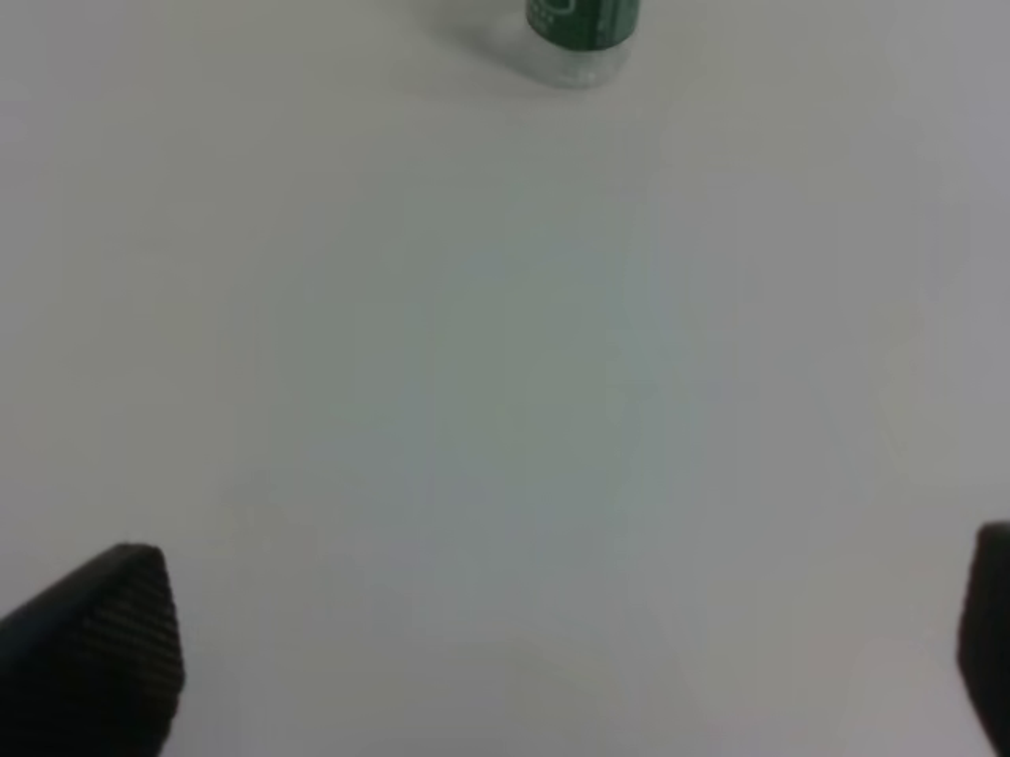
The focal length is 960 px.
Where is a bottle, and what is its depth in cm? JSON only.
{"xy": [576, 51], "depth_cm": 43.3}
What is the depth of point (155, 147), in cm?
42.4
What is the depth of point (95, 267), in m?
0.38
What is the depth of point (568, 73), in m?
0.45
